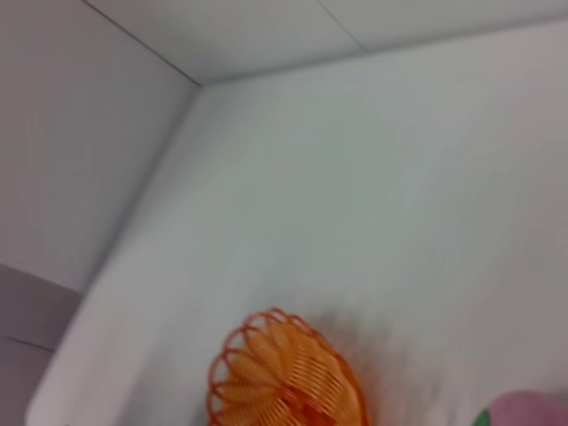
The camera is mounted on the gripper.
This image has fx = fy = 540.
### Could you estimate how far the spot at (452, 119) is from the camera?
~468 mm.

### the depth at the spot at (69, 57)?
~802 mm.

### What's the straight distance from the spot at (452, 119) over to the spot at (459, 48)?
~81 mm.

